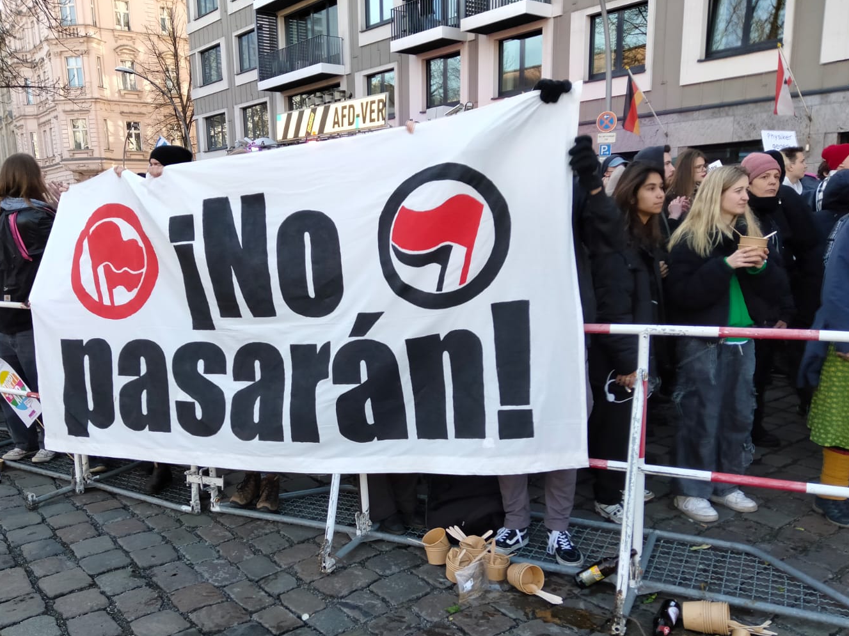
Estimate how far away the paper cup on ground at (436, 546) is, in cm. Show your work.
Endpoints: (436, 527), (436, 565)
True size ≈ 18.9 cm
Size in the image = 565 − 527 = 38 px
Focal length ≈ 700 px
Distance from the camera = focal length × true size / size in the image = 700 × 18.9 / 38 = 348.2 cm
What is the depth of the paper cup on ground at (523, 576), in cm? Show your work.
Endpoints: (506, 578), (544, 578)
True size ≈ 17.5 cm
Size in the image = 544 − 506 = 38 px
Distance from the camera = focal length × true size / size in the image = 700 × 17.5 / 38 = 322.4 cm
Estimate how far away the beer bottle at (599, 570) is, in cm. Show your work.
Endpoints: (576, 583), (618, 561)
True size ≈ 21.6 cm
Size in the image = √((618 − 576)² + (583 − 561)²) = 47 px
Distance from the camera = focal length × true size / size in the image = 700 × 21.6 / 47 = 321.7 cm
